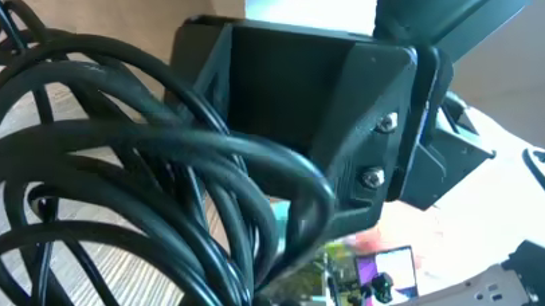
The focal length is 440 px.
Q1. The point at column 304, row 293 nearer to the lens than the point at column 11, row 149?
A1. no

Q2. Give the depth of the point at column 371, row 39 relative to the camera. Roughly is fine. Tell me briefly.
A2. 152 millimetres.

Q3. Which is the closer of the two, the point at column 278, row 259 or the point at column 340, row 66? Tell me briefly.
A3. Looks like the point at column 278, row 259.

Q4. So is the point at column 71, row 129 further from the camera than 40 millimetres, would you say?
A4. yes

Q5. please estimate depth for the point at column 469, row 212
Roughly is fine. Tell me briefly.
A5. About 310 millimetres.

